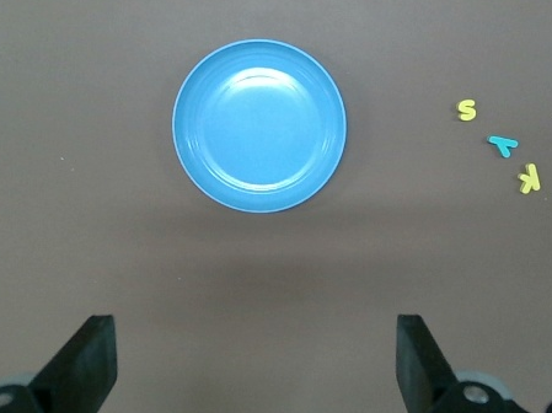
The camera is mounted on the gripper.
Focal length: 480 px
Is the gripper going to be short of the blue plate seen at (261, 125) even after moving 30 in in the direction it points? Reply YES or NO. NO.
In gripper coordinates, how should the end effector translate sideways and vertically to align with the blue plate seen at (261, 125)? Left 0.8 in, up 2.0 in.
